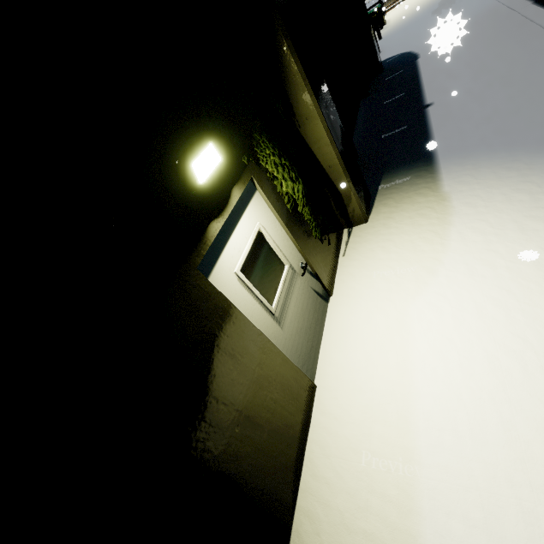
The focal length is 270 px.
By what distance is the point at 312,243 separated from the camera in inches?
170

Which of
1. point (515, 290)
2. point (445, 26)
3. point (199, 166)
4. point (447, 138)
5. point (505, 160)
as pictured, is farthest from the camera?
point (447, 138)

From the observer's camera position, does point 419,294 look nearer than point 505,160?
Yes

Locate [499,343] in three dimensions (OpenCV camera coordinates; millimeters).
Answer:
(2403, 760, 2898)

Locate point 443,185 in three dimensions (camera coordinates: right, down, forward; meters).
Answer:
(3.10, -1.57, 4.97)

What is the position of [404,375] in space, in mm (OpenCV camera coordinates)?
(1539, 1205, 3190)

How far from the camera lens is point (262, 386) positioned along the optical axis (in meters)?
2.79

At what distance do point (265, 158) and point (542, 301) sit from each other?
350 centimetres

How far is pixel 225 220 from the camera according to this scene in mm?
2831

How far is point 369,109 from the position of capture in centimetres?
951

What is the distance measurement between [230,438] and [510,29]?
40.3ft

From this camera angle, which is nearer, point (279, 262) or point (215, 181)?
point (215, 181)

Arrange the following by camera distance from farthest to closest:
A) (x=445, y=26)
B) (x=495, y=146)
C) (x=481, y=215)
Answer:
(x=495, y=146) → (x=481, y=215) → (x=445, y=26)

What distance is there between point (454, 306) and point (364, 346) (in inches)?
47.6

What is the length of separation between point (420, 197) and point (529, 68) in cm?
434

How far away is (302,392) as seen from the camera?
3.38 m

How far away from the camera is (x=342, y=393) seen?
3432 mm

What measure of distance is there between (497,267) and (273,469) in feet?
11.6

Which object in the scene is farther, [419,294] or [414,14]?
[414,14]

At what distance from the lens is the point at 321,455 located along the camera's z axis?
122 inches

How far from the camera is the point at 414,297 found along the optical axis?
3.78 metres

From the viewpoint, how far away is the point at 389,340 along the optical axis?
3574 millimetres

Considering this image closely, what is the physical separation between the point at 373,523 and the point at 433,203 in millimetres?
4582
